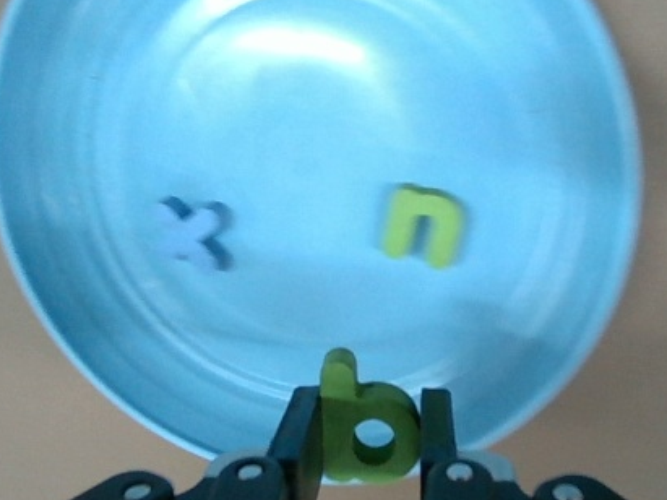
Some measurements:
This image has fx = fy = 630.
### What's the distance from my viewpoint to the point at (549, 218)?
approx. 7.4 inches

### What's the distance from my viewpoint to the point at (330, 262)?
approx. 8.5 inches

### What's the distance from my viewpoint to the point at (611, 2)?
approx. 6.8 inches

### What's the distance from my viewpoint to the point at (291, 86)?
approx. 7.9 inches

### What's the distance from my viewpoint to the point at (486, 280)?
approx. 8.0 inches

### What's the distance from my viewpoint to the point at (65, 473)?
approx. 11.1 inches

